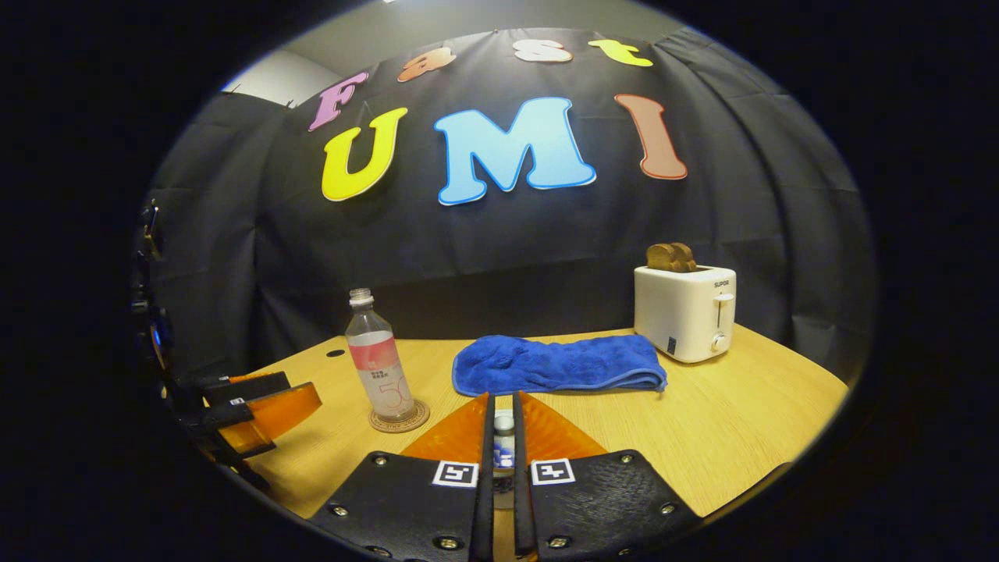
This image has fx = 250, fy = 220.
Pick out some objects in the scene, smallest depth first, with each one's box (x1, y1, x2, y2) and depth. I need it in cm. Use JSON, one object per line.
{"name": "clear plastic bottle", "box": [345, 288, 416, 422], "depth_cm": 25.2}
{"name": "round brown coaster", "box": [368, 400, 429, 433], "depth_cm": 29.1}
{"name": "white toaster", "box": [635, 265, 736, 363], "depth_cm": 30.9}
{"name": "blue towel", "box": [453, 335, 667, 397], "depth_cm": 41.2}
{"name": "blue letter", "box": [435, 98, 596, 205], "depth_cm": 53.5}
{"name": "yellow letter", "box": [322, 108, 407, 201], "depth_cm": 58.6}

